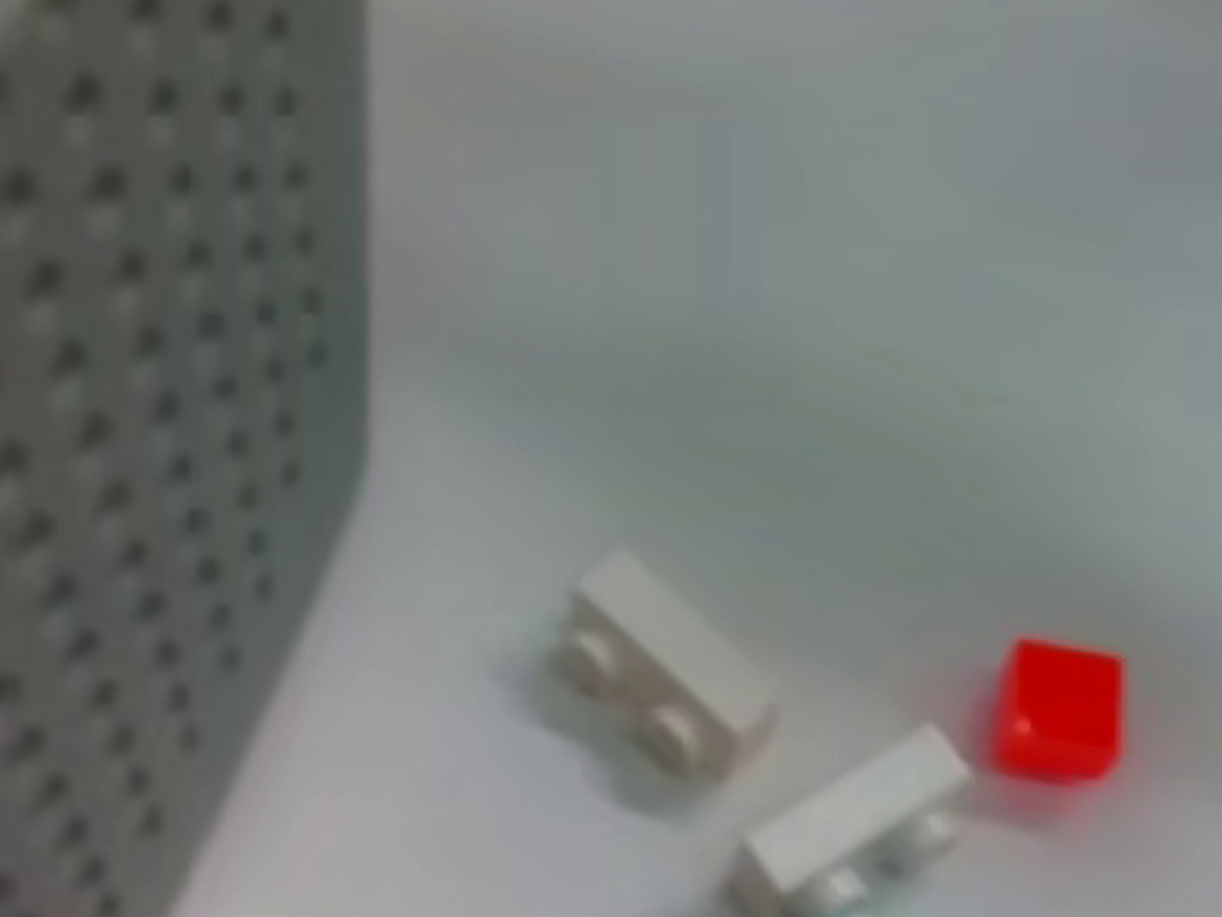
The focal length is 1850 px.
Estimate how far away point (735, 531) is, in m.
0.279
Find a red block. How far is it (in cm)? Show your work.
Location: (1058, 711)
Edge pixels: (1055, 781), (1064, 647)
Size in the image = sqrt((1064 - 1055)^2 + (781 - 647)^2) = 134 px
Real size: about 1.9 cm
Distance = focal length * real size / size in the image = 1850 * 1.9 / 134 = 26.2 cm
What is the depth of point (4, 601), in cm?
15.2
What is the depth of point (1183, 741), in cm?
27.0
